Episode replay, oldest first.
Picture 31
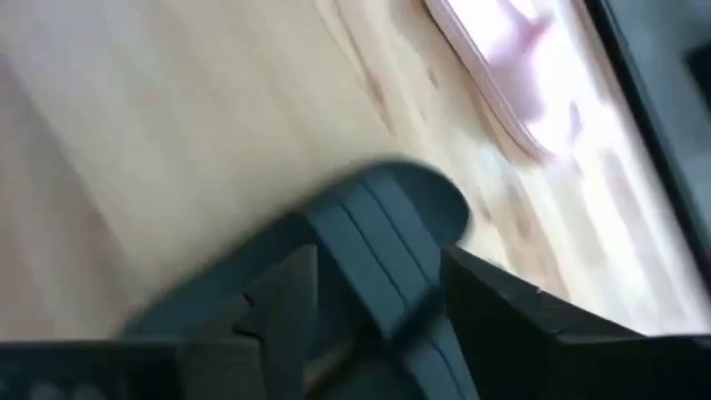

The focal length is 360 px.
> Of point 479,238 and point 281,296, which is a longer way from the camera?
point 479,238
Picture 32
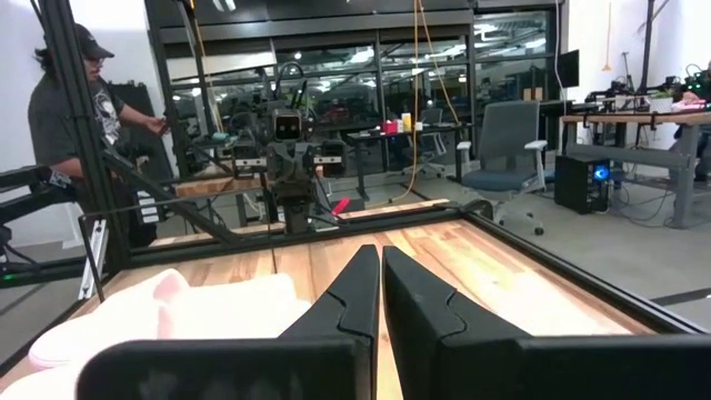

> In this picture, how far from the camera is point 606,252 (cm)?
263.4
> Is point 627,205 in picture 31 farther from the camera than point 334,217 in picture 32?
No.
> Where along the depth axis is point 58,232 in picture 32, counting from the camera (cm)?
361.4
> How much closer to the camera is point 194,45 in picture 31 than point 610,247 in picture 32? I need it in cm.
244.4
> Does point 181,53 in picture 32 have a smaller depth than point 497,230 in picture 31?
No.
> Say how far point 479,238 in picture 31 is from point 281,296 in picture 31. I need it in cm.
30.8
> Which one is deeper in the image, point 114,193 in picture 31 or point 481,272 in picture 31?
point 114,193 in picture 31
